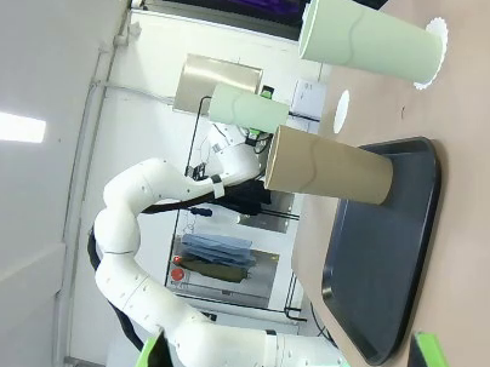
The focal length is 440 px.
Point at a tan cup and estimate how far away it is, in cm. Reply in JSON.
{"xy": [307, 162], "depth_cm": 53.1}
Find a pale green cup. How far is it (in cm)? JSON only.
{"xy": [347, 34], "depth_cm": 44.6}
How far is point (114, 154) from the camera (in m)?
4.130
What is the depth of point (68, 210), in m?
3.860
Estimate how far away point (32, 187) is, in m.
2.979
